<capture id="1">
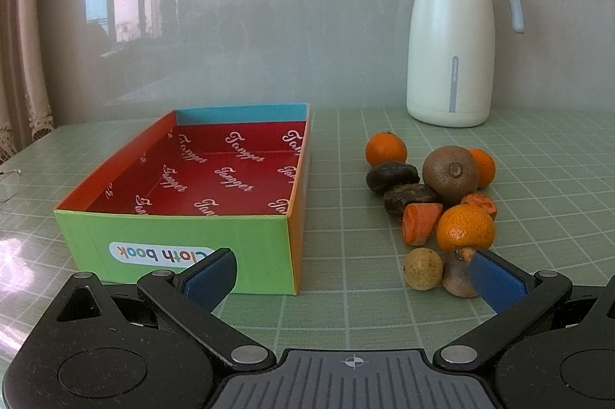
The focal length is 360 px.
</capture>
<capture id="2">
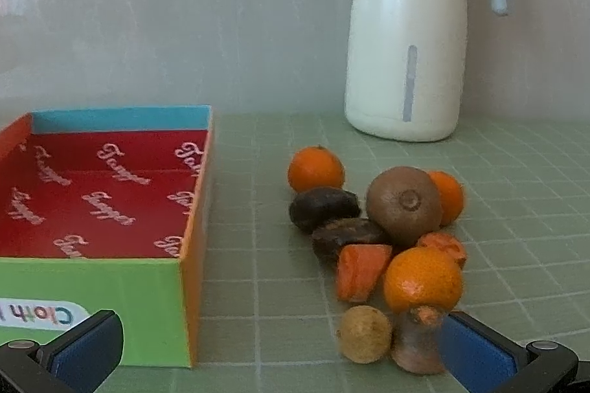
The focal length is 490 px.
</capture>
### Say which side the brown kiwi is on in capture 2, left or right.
right

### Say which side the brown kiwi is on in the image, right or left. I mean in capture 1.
right

